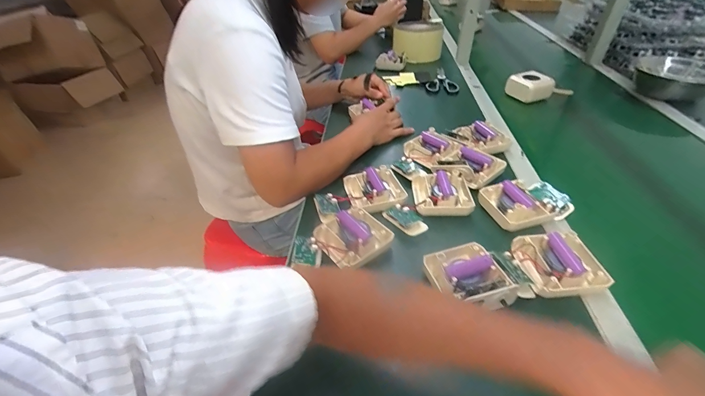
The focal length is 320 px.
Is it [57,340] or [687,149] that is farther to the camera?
[687,149]

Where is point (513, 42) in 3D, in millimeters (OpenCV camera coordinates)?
(803, -775, 1605)

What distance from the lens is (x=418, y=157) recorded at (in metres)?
0.666

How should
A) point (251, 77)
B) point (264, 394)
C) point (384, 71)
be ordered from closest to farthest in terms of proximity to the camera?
point (264, 394) < point (251, 77) < point (384, 71)

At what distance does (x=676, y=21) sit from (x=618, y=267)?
0.826 metres

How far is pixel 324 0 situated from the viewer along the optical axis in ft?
2.124

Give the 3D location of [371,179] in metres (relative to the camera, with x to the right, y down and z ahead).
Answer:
(0.033, -0.033, 0.580)

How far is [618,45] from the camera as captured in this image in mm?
1130

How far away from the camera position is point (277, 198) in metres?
0.574

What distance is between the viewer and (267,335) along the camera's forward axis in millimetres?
234

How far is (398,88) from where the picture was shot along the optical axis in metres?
1.043

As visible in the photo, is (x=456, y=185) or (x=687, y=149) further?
(x=687, y=149)

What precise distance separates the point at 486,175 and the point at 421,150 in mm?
143

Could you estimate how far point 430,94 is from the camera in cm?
102.1

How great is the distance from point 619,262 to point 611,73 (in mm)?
670

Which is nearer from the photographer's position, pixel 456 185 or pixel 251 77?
pixel 251 77

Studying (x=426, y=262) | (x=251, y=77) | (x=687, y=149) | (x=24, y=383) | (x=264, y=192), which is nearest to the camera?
(x=24, y=383)

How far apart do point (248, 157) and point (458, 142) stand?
42.8cm

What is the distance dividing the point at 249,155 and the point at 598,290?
1.735ft

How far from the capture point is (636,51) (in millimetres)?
1098

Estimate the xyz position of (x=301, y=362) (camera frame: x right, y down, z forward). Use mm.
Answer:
(-55, 179, 350)

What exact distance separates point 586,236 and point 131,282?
3.560 ft

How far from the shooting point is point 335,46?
1.439 m
